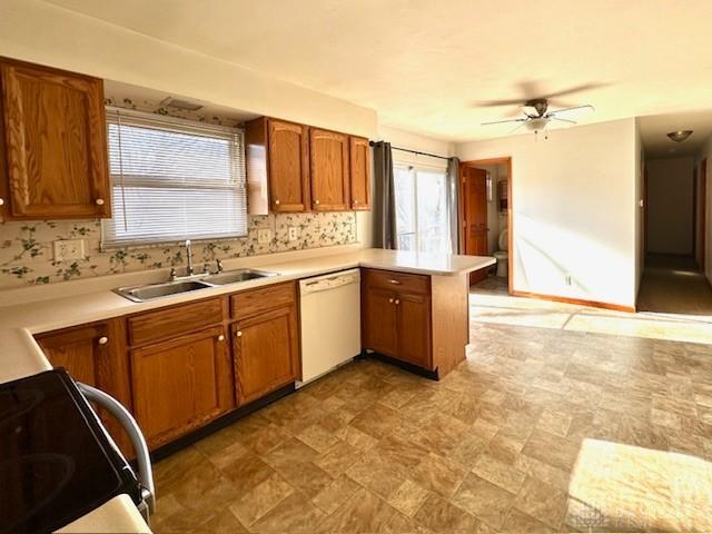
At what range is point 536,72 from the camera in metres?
2.93

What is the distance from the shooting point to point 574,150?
4879mm

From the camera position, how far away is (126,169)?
241 centimetres

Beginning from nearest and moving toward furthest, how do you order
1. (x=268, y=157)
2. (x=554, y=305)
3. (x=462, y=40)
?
(x=462, y=40) → (x=268, y=157) → (x=554, y=305)

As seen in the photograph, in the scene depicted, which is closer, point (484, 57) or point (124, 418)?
point (124, 418)

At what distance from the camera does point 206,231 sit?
2859 millimetres

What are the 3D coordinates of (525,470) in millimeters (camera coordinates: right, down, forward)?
(857, 1026, 1944)

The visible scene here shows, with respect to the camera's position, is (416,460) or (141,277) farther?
(141,277)

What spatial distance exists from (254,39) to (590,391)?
10.6 ft

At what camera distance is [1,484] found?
2.16ft

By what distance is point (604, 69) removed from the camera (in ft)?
9.48

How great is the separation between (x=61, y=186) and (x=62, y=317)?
0.68m

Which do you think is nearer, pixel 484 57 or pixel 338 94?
pixel 484 57

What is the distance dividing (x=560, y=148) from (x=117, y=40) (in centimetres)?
492

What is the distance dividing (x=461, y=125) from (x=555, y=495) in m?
4.07

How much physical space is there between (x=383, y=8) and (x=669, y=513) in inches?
106

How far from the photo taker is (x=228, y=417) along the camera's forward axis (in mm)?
2438

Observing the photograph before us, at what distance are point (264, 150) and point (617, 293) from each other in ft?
14.7

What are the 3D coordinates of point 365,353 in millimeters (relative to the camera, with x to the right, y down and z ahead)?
(85, 774, 3453)

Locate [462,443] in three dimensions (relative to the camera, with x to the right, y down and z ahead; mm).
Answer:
(602, 999, 2180)

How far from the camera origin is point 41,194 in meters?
1.85

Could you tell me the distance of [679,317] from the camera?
14.3 feet

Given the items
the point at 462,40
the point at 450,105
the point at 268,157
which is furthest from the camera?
the point at 450,105
